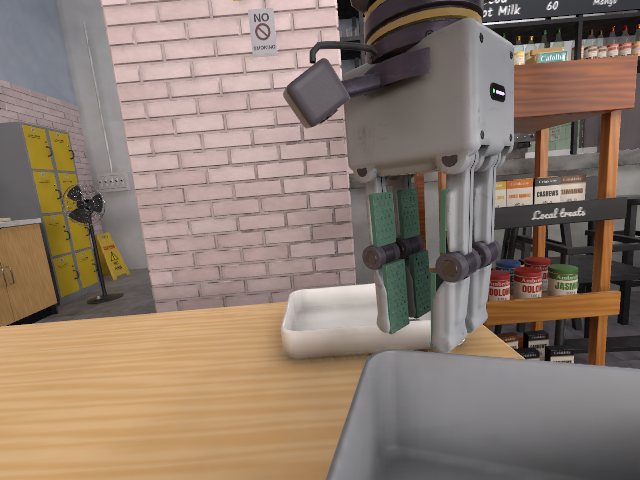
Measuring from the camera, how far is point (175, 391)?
0.362 meters

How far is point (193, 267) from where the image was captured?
1.554 m

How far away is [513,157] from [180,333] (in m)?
4.872

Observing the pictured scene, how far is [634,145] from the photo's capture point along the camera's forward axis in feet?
13.148

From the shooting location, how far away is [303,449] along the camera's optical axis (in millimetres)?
266

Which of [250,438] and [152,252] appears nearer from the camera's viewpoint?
[250,438]

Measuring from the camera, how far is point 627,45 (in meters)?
2.408

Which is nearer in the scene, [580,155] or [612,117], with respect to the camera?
[612,117]

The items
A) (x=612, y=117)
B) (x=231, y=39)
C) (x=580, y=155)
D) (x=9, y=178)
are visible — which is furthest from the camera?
(x=9, y=178)

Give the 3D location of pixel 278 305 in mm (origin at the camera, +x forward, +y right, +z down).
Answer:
(606, -79, 125)

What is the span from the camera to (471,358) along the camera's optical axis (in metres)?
0.220

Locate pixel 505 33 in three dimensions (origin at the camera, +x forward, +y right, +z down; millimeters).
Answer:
(2399, 1406, -1565)

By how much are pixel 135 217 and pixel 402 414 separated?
515.4 cm

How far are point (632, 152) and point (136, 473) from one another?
294.4 centimetres

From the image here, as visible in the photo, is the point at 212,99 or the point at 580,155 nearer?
the point at 212,99

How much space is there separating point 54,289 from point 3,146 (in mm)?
1427

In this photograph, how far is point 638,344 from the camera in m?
1.198

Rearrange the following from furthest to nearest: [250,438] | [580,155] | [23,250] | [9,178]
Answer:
[9,178]
[23,250]
[580,155]
[250,438]

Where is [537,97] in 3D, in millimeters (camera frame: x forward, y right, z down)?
(817, 561, -368)

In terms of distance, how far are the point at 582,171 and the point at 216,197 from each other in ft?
7.995

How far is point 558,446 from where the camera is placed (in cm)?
21.2

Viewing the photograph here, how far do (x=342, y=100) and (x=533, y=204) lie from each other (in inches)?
36.36

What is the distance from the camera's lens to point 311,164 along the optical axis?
147.6 centimetres
